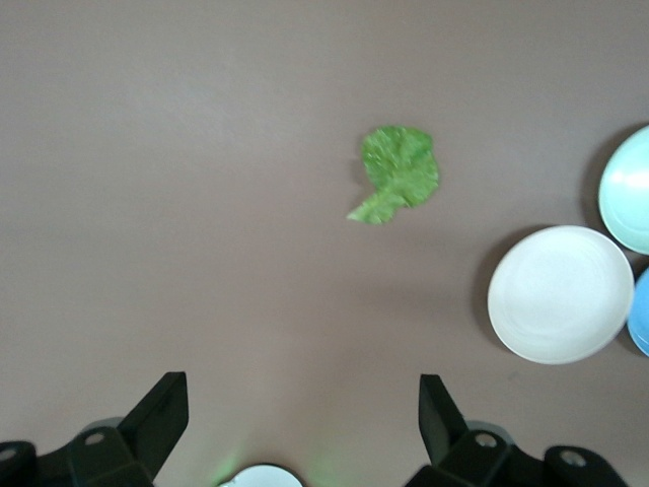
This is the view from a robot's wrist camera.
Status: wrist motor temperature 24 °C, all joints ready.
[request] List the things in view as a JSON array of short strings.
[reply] ["green leaf", "white dish", "mint-green dish", "blue dish", "black gripper fingers", "white rounded object at the bottom edge", "plain greyish-brown surface"]
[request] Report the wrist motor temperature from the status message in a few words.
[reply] 24 °C
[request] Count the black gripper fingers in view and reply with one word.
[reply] Two
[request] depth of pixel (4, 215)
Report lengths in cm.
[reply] 63.3cm.
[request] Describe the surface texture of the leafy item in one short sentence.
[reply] It is crinkled, with pale veins running through it.
